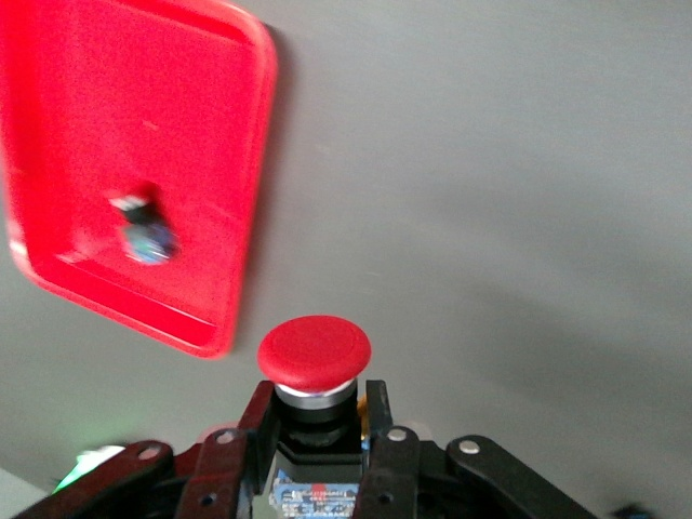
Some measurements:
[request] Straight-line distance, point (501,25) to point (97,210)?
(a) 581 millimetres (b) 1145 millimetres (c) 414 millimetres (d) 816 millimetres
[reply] (c)
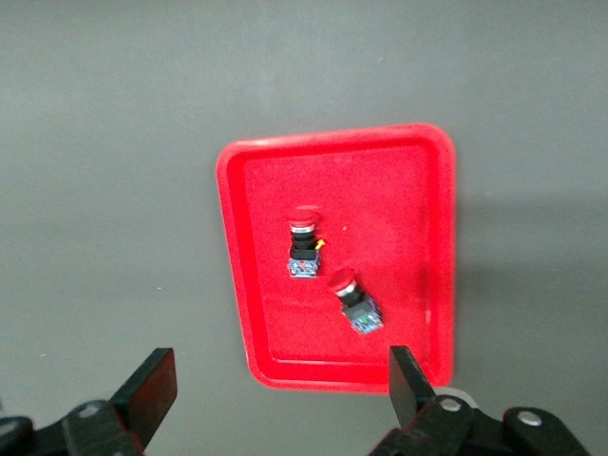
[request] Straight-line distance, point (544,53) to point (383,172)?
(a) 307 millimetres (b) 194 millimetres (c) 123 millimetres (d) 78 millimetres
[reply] (b)
